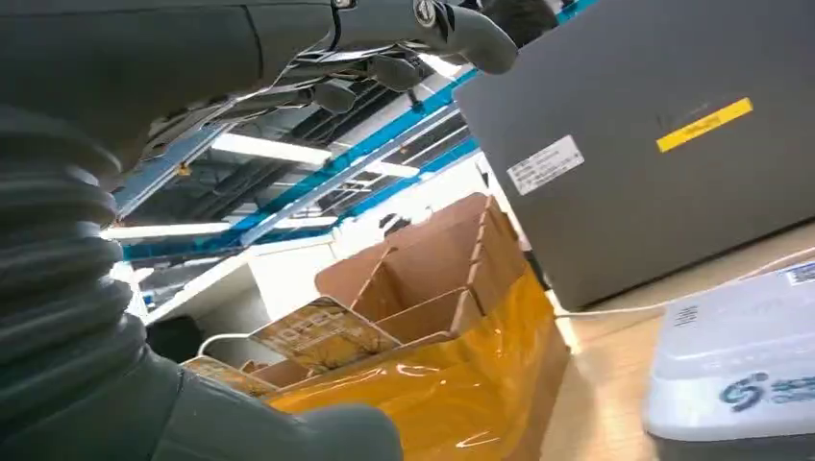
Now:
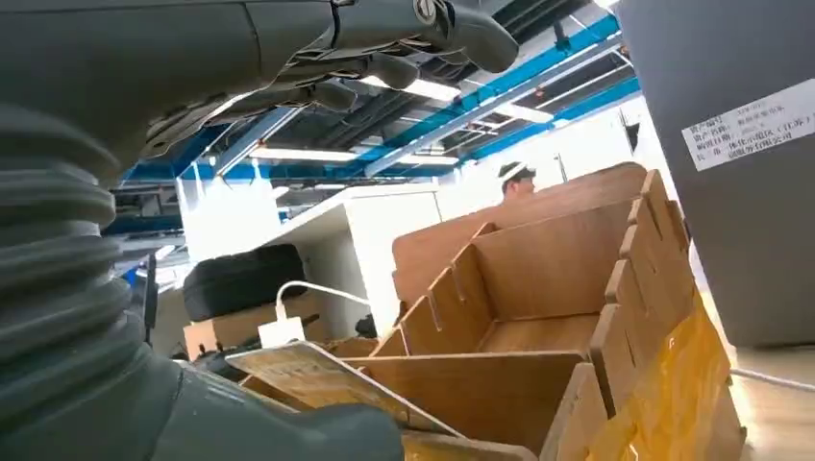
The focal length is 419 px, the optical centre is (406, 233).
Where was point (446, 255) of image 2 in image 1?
[361, 280]
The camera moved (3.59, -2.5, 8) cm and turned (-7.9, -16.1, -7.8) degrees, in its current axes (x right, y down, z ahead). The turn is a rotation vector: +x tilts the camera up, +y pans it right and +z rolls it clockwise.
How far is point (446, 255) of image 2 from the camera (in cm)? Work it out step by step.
In image 1: (361, 280)
Lens distortion: small
Corrected for the turn = (361, 280) rotated by (7.9, 16.1, 7.8) degrees = (477, 224)
Disparity in x = 477 - 446 = 31 px
Pixels from centre = 477 - 406 = 71 px
Depth = (focal length * move right - pixels from centre * move ahead) / disparity = (419 * 3.59 - 71 * 8) / 31 = (1504.21 - 568) / 31 = 936.21 / 31 = 30.2 cm
